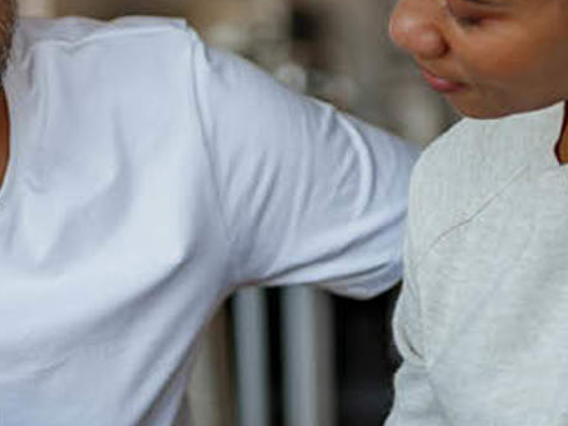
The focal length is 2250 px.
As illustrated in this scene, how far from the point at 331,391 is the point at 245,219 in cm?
244

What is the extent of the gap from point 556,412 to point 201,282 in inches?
20.7

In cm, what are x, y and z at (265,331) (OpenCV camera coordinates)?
(-4, 22, 428)

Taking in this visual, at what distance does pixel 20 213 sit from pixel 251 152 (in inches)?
7.9

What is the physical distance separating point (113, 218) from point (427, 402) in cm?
37

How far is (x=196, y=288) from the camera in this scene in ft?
6.04

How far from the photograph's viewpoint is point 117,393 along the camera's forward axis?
181 cm

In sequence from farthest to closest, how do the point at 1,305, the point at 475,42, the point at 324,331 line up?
1. the point at 324,331
2. the point at 1,305
3. the point at 475,42

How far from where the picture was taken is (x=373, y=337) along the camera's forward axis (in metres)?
4.03

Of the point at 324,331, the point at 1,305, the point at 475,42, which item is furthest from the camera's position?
the point at 324,331

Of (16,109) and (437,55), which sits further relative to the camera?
(16,109)

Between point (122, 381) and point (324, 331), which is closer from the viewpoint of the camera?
point (122, 381)

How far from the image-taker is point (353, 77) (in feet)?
17.9

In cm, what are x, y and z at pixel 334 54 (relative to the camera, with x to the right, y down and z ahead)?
(12, -38, 548)

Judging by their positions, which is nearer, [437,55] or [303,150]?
[437,55]

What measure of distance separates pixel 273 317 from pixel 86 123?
2524 mm

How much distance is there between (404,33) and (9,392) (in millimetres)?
620

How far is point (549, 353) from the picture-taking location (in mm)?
1377

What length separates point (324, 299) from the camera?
162 inches

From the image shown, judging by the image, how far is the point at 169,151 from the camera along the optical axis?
1.84m

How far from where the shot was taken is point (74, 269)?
179 centimetres

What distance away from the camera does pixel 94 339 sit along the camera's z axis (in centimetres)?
179

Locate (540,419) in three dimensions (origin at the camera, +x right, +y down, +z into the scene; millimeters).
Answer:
(156, 125, 1386)
